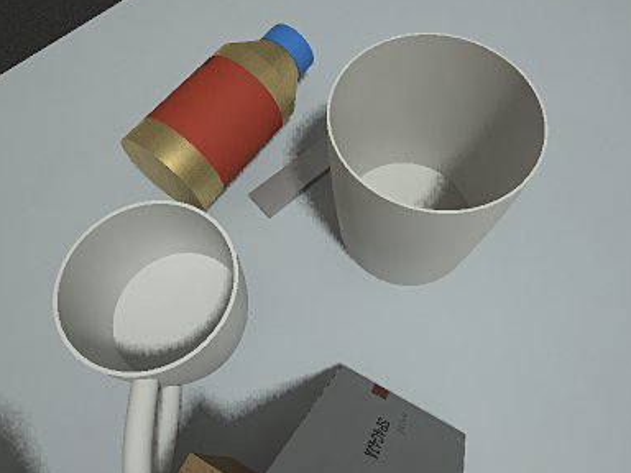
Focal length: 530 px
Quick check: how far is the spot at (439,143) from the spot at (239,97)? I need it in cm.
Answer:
10
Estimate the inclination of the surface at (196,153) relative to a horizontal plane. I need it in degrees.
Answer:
39
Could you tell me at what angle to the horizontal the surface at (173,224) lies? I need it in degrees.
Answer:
88
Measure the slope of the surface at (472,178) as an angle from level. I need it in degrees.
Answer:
85
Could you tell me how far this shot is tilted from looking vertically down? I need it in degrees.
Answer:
23
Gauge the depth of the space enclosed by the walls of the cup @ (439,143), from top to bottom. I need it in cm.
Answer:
9
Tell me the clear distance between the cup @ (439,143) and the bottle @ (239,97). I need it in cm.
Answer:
4
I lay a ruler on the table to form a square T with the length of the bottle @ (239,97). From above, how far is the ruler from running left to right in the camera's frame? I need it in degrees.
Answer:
41
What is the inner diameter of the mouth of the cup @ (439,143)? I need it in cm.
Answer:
8
